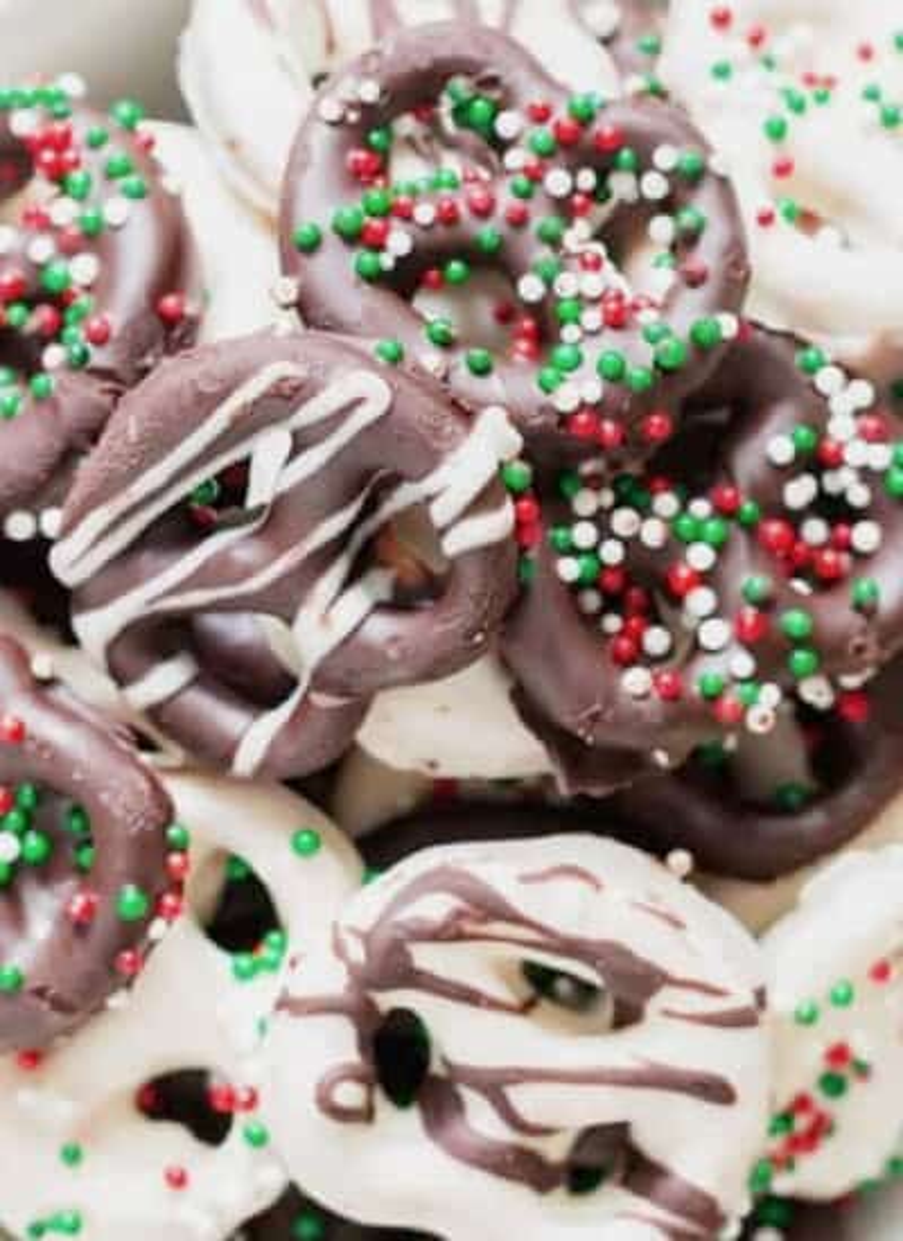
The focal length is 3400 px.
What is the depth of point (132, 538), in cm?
35.2
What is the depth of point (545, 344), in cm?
36.2
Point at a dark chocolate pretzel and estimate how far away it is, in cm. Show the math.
Position in the image: (283, 544)
Edge pixels: (84, 644), (513, 432)
Apparent size = √((513 - 84)² + (644 - 432)²) = 479 px
Physical size ≈ 4.9 cm
Depth = focal length · physical size / apparent size = 3400 · 4.9 / 479 = 34.8 cm
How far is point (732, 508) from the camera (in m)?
0.363
